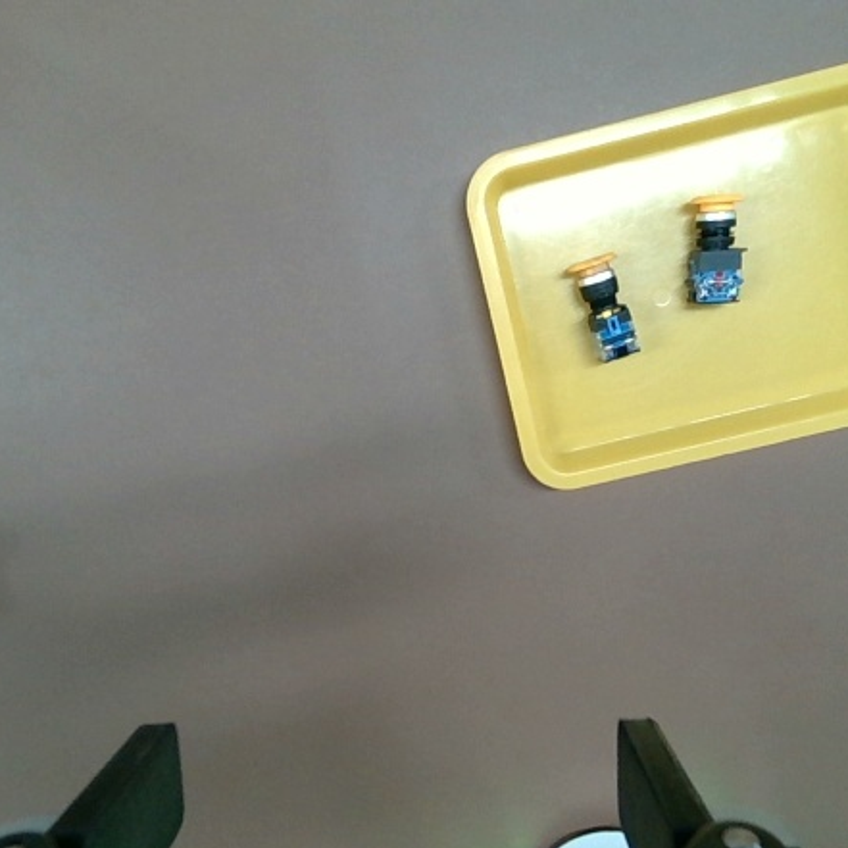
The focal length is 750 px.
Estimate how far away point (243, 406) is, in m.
0.618
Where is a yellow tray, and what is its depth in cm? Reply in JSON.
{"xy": [825, 345], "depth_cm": 59.9}
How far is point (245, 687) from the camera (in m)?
0.676
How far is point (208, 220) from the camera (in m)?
0.585
